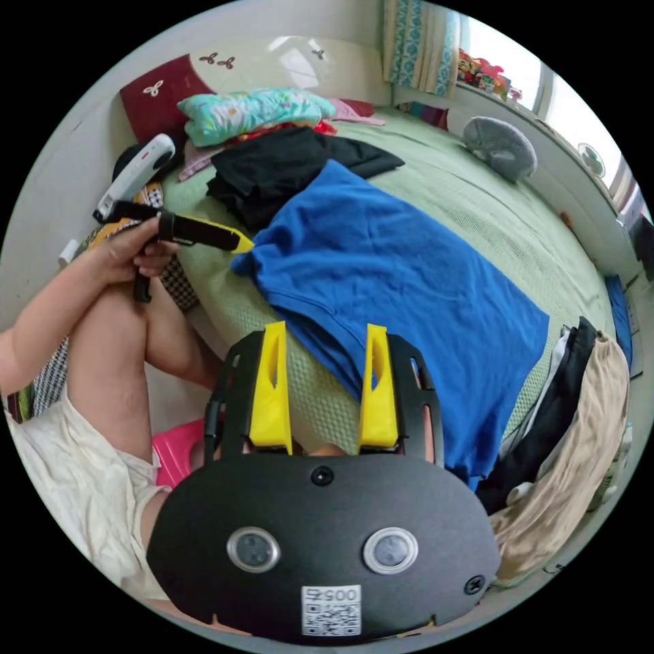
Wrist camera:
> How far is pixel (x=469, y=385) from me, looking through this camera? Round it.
Around 20 centimetres.
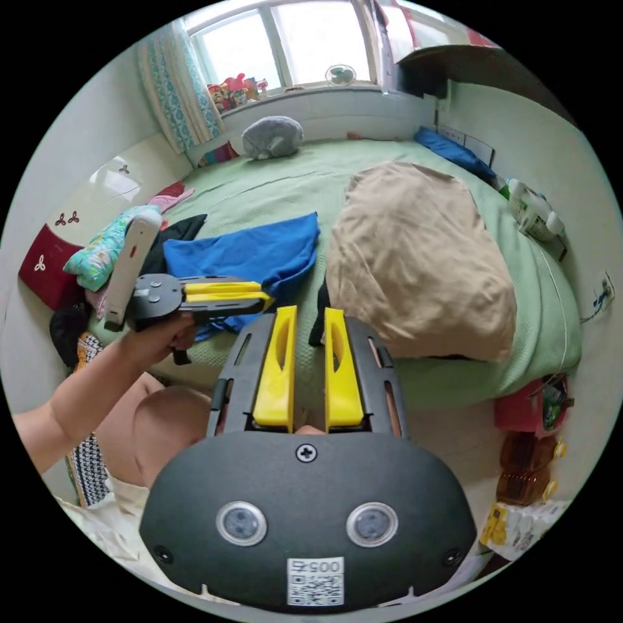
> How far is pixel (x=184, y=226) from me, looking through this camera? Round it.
Around 55 centimetres.
